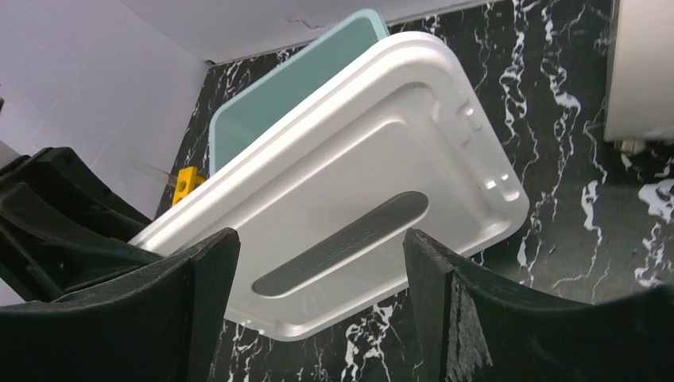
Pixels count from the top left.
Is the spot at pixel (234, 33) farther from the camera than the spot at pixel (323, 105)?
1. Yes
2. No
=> 1.
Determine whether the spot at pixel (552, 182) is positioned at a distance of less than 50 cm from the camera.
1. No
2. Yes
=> 2.
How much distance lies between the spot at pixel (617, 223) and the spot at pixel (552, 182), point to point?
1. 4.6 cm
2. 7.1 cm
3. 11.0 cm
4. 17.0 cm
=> 2.
